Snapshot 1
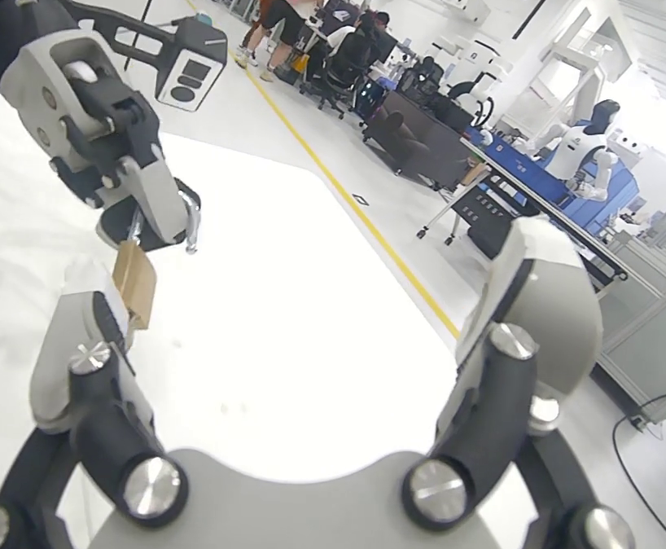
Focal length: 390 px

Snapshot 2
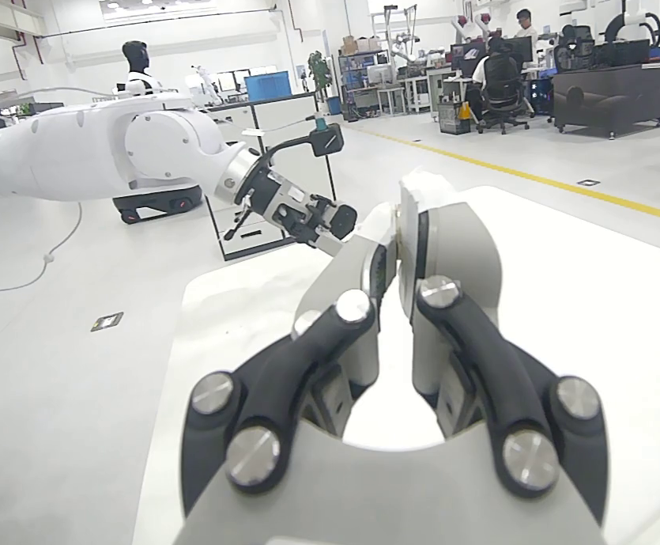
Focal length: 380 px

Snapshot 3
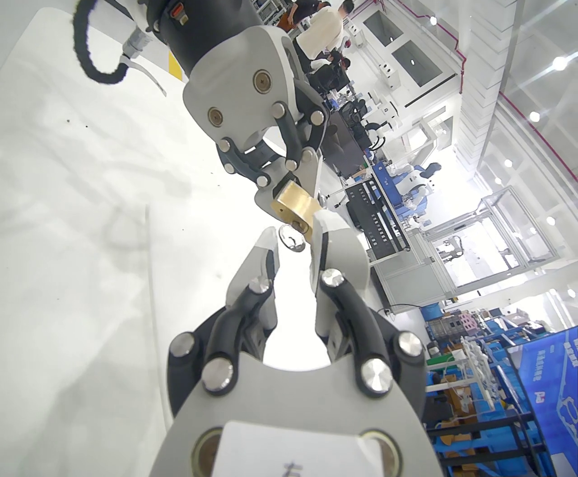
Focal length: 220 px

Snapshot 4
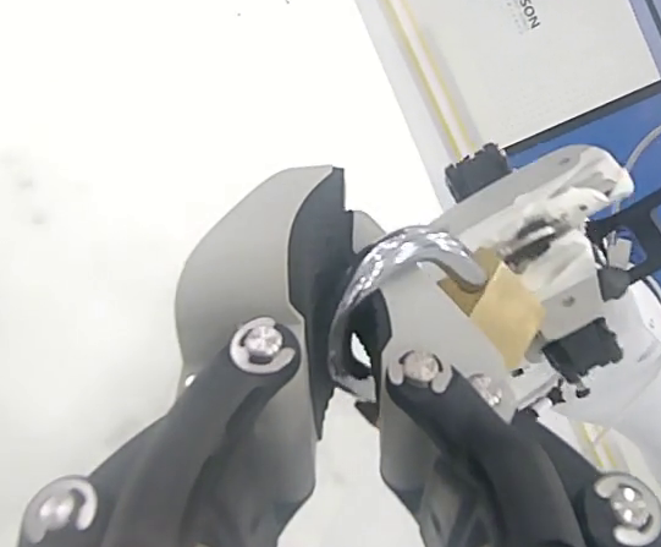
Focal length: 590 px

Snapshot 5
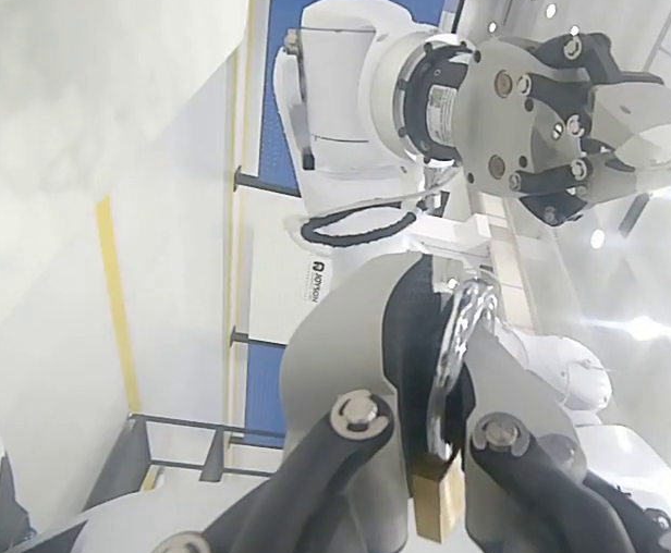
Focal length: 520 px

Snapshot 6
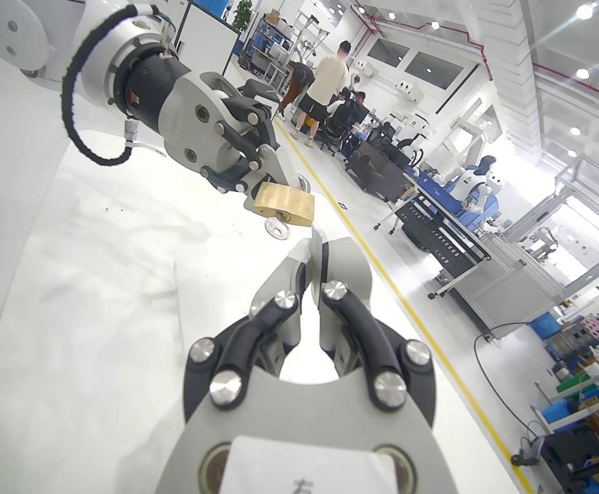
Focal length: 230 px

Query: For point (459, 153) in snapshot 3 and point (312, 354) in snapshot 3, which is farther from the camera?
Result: Point (459, 153) in snapshot 3.
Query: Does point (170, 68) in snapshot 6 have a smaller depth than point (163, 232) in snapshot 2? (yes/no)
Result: Yes.
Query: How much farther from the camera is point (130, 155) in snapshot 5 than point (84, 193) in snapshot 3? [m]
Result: 0.23 m.
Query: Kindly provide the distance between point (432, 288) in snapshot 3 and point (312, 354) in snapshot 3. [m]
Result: Approximately 3.04 m.
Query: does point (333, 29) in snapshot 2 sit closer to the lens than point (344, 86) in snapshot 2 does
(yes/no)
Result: Yes.
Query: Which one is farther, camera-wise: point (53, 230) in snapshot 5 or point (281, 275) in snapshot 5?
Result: Point (281, 275) in snapshot 5.
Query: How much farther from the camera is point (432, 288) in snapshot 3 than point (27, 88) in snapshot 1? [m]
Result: 2.53 m.
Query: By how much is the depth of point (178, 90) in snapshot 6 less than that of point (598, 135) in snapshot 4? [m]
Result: 2.75 m.
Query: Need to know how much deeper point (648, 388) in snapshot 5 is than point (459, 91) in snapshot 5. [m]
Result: Approximately 4.19 m.
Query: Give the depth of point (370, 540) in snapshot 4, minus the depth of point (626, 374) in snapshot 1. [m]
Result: -2.33 m.
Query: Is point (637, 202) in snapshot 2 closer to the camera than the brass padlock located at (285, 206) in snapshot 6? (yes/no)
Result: No.
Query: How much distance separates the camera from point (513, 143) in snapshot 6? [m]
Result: Approximately 5.28 m.
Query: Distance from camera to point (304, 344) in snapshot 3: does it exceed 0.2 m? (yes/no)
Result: Yes.
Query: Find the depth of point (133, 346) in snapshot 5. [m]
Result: Approximately 2.68 m.
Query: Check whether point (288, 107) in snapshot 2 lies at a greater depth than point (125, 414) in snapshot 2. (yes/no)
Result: Yes.
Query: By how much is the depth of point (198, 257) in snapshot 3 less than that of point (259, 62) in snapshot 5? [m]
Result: 3.01 m.
